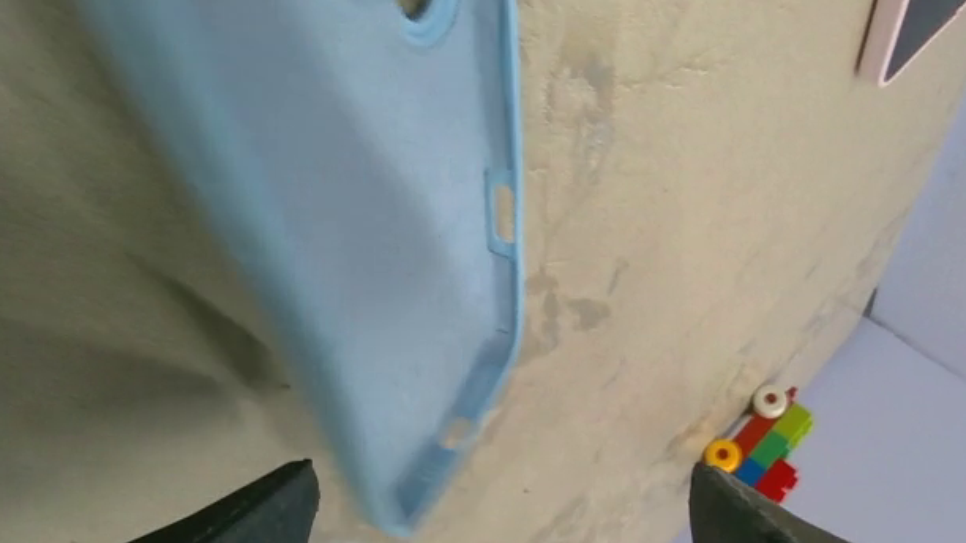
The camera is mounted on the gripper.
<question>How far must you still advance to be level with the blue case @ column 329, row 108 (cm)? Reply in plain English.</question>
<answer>4 cm in the pointing direction.</answer>
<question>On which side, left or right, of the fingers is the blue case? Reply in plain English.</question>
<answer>Left.</answer>
